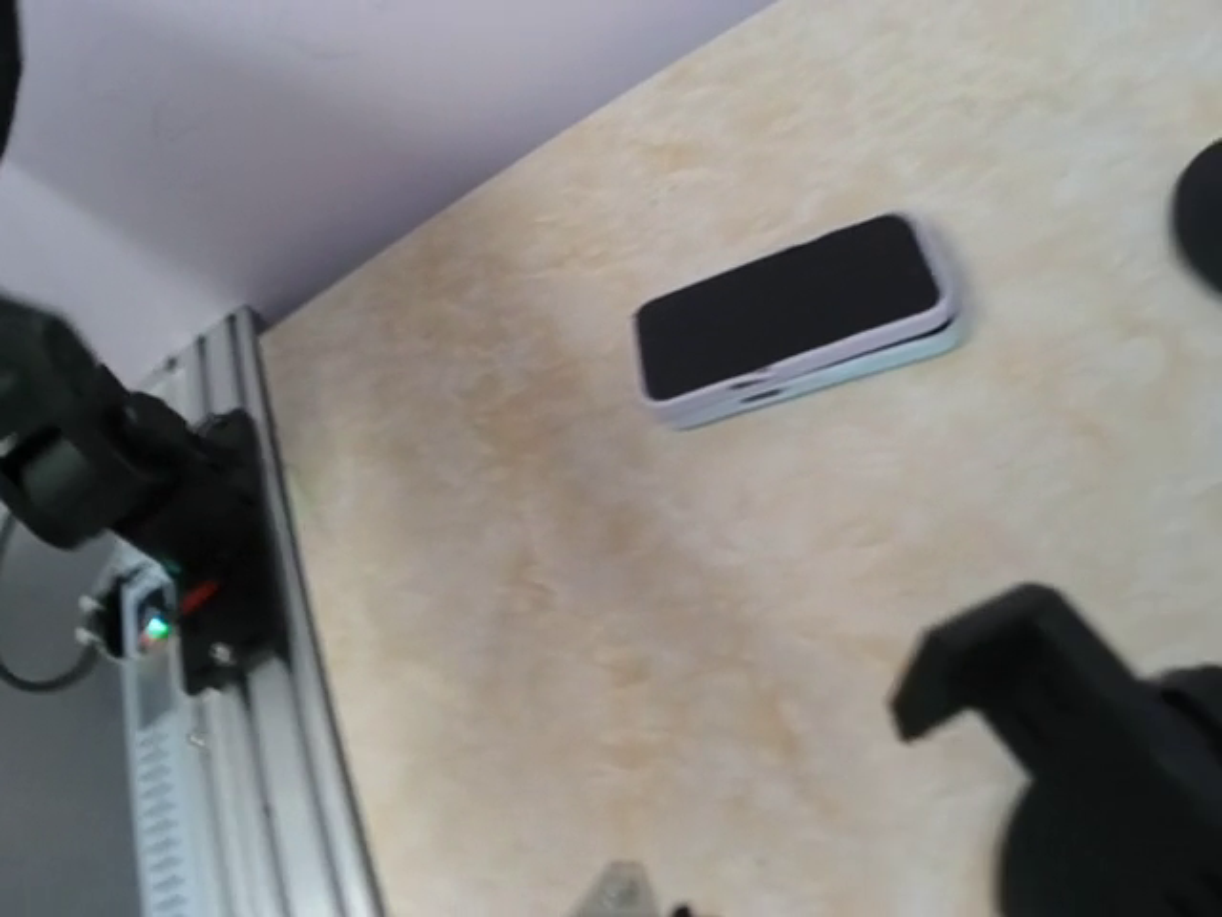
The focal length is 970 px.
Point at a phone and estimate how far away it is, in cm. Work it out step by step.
Location: (722, 342)
Edge pixels: (639, 364), (948, 273)
Size in the image = sqrt((948 - 639)^2 + (364 - 273)^2) = 322 px
Real size ≈ 15.1 cm
Depth = focal length * real size / size in the image = 970 * 15.1 / 322 = 45.5 cm
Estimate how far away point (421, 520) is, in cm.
50.8
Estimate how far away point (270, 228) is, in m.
0.68
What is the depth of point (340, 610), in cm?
49.7
